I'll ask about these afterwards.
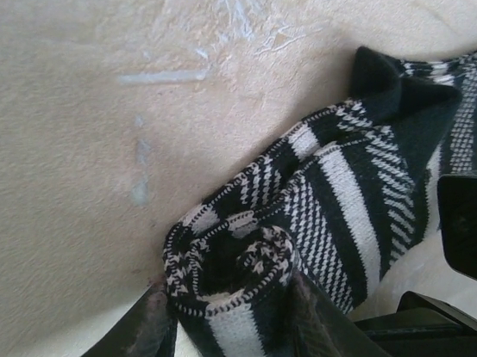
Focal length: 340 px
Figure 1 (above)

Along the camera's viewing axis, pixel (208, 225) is 10 cm out.
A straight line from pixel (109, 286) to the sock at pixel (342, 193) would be 8 cm long.
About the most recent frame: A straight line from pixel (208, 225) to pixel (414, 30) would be 11 cm long.
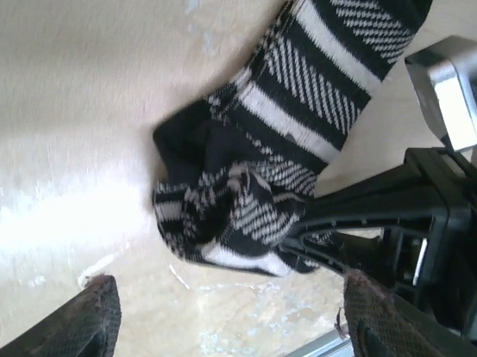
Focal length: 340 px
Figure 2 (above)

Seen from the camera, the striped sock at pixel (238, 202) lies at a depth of 14 cm.
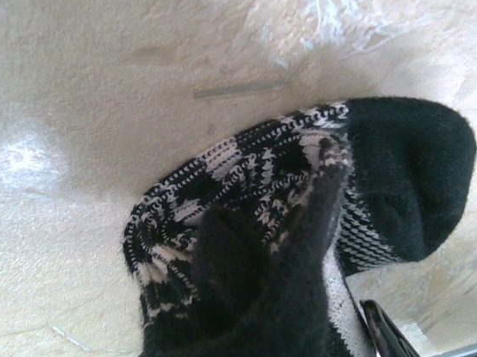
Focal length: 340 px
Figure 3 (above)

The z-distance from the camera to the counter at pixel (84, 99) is 8 cm.
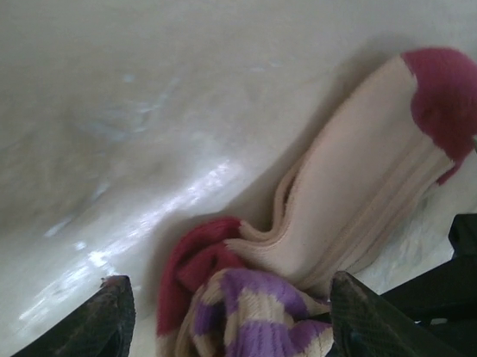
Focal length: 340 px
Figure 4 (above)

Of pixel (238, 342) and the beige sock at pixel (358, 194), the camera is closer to pixel (238, 342).
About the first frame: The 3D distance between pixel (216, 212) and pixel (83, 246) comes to 4 cm.
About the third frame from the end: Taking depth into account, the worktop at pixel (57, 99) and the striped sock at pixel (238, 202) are 8 cm apart.
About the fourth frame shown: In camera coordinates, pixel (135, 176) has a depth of 12 cm.
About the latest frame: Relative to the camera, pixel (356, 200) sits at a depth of 18 cm.
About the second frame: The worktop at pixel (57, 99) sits 13 cm from the camera.
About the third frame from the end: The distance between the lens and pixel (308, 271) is 21 cm.
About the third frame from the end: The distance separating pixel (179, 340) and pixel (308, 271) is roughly 9 cm.
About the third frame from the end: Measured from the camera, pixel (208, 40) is 15 cm away.
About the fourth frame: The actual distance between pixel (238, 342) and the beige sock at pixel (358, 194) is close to 10 cm.
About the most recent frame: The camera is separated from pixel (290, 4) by 13 cm.
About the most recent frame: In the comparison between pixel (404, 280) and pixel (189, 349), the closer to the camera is pixel (189, 349).
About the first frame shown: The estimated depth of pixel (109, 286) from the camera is 9 cm.
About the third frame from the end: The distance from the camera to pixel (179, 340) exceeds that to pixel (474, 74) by 8 cm.
